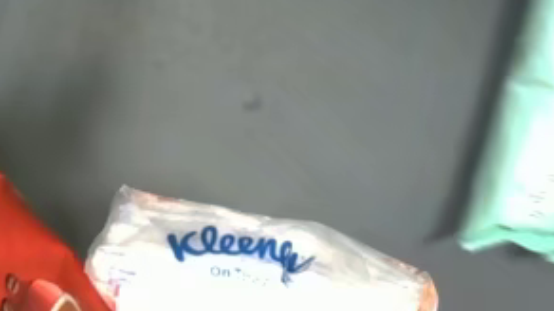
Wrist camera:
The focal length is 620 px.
The grey basket near (110,4) is at a depth of 19 centimetres.
Measured in 3D, the distance from pixel (535,137) to the grey basket near (110,4) is 14 centimetres.
distance from pixel (118,112) to pixel (454,90) is roughly 11 centimetres
From where the picture was taken, pixel (19,18) is about 18 centimetres away.
Between pixel (65,54) and pixel (454,90), the more distant from the lens is pixel (454,90).
Straight-line distance, pixel (65,54) to pixel (359,48): 10 centimetres.
Along the camera's viewing axis, pixel (118,112) is 20 centimetres out.
